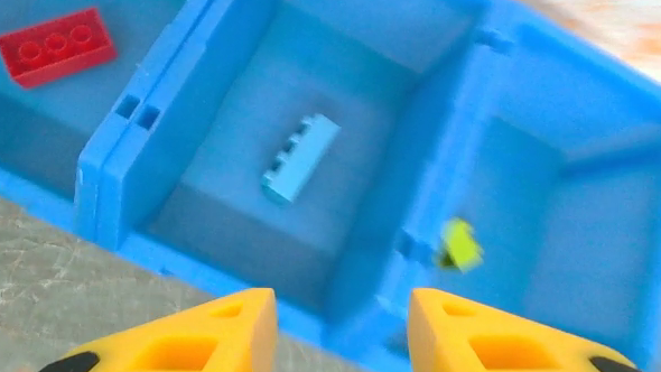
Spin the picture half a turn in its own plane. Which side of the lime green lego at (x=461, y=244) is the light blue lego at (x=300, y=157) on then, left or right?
Right.
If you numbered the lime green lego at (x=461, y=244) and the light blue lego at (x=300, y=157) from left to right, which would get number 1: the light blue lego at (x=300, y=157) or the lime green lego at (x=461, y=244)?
The light blue lego.
